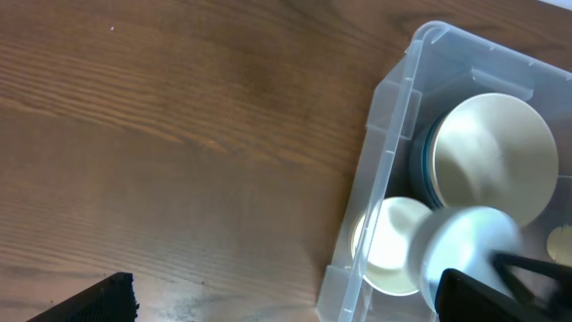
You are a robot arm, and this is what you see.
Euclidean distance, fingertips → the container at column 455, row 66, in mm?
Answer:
401
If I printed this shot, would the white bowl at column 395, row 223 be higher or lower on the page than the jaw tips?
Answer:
higher
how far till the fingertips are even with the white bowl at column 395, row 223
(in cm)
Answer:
28.3
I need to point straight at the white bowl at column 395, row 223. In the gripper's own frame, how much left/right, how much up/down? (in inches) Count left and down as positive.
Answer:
(-6.2, 6.8)
